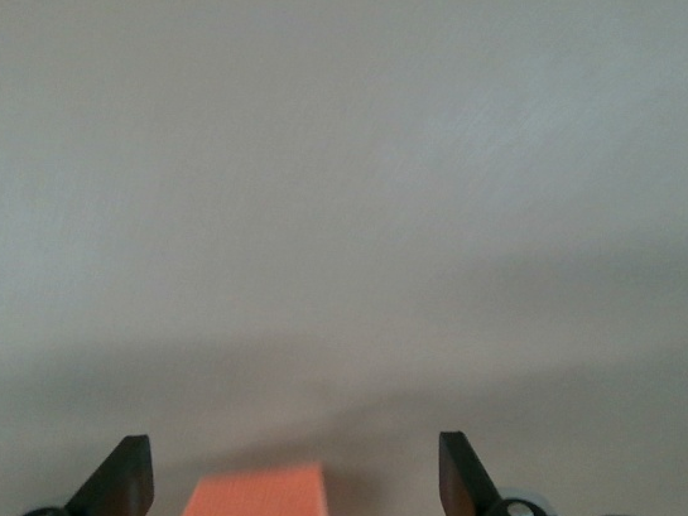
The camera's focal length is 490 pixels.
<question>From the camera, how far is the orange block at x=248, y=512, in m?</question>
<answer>0.197 m</answer>
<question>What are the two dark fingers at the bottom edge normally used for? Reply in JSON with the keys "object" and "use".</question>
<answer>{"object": "gripper fingers", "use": "grasping and holding objects"}</answer>
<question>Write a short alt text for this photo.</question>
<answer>A block sits on a plain greyish surface between two dark gripper fingers.</answer>
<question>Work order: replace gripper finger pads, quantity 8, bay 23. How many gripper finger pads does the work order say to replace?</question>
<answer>The work order says to replace 8 gripper finger pads.</answer>
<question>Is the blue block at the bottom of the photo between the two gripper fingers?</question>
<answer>It's orange, not blue.</answer>
